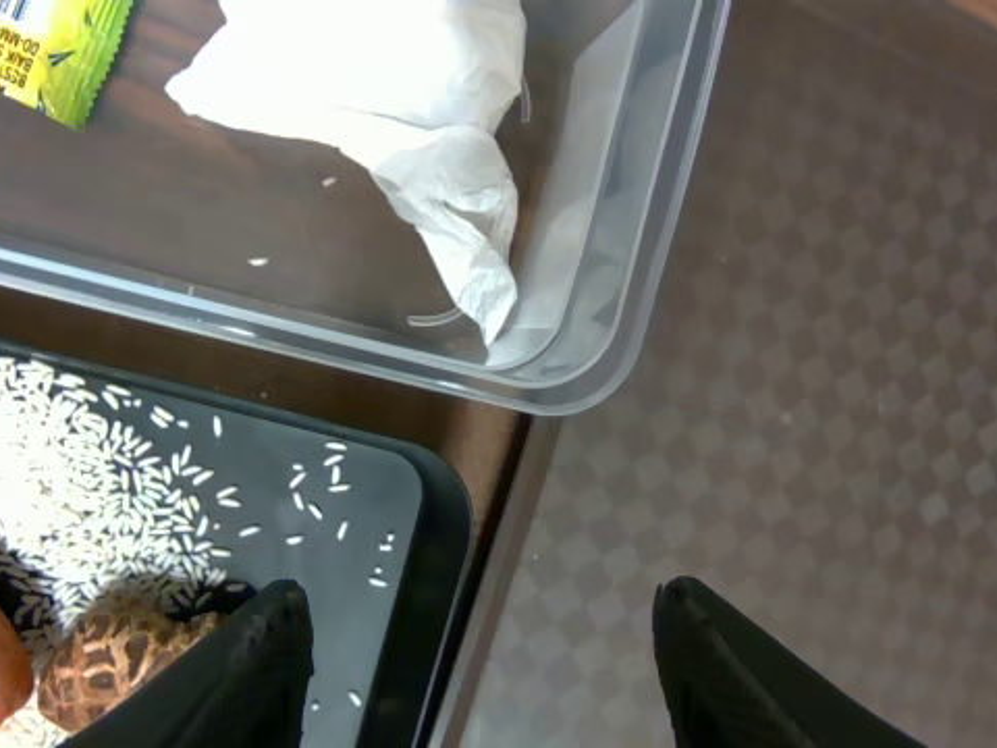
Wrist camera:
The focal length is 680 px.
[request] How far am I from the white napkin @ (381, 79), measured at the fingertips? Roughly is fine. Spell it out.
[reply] Seven inches.
